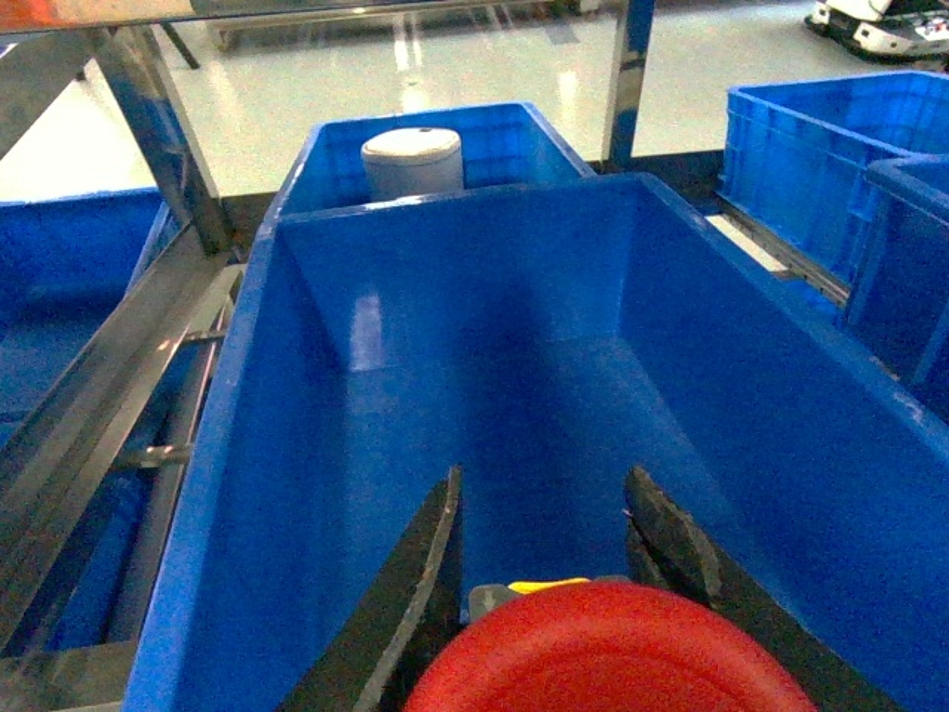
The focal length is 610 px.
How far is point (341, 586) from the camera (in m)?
0.422
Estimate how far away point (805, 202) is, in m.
0.784
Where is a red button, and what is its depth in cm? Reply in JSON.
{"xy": [608, 653], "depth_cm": 6.1}
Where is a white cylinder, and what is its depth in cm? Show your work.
Location: (412, 162)
Edges: (365, 168), (462, 155)
Size in the image = √((462 − 365)² + (168 − 155)²) = 98 px
True size ≈ 13.8 cm
Distance from the camera = focal length × true size ÷ size in the image = 610 × 13.8 ÷ 98 = 85.9 cm
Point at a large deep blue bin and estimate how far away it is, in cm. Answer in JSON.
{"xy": [224, 491], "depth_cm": 27.9}
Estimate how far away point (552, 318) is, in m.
0.616
